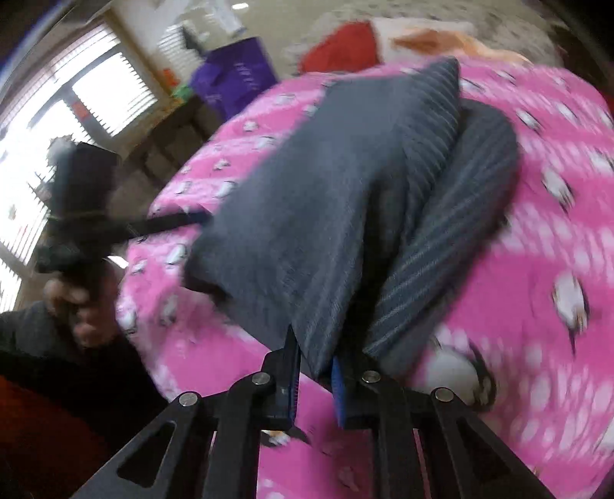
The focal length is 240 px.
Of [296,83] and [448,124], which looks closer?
[448,124]

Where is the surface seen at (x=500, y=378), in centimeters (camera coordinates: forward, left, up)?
(9.6, -11.3, -6.3)

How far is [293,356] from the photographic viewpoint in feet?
0.299

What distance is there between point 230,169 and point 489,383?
1.592ft

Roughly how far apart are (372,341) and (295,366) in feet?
0.150

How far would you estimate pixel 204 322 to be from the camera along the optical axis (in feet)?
0.684

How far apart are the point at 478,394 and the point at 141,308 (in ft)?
1.289

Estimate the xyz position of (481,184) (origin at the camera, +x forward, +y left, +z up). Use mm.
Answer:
(111, -107, 54)

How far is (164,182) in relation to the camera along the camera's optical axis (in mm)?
2057

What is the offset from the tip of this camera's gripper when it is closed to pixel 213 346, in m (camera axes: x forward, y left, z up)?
(0.060, 0.085, -0.029)

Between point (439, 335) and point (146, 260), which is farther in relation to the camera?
point (146, 260)

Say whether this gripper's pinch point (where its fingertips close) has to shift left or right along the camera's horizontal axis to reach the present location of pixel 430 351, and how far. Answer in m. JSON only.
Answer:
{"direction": "right", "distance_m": 0.072}

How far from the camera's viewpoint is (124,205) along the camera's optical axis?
6.216 ft

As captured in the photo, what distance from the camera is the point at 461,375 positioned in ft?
0.356

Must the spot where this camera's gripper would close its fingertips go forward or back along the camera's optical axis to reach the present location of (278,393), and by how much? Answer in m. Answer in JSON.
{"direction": "back", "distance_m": 0.057}

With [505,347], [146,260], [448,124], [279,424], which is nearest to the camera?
[279,424]

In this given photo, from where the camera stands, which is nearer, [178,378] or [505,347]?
[505,347]

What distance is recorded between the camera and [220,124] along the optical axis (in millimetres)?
2001

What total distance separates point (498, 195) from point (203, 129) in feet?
9.601

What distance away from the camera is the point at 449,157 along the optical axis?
12.8cm

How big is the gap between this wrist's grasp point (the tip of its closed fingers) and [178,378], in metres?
0.148

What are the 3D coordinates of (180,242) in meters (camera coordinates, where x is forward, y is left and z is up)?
(0.333, 0.204, 0.045)

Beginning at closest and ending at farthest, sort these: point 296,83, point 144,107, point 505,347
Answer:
point 505,347
point 296,83
point 144,107

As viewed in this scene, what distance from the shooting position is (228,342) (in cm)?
18.6

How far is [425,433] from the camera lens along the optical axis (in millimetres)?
55

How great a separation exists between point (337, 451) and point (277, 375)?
8.2cm

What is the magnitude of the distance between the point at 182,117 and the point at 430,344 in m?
2.128
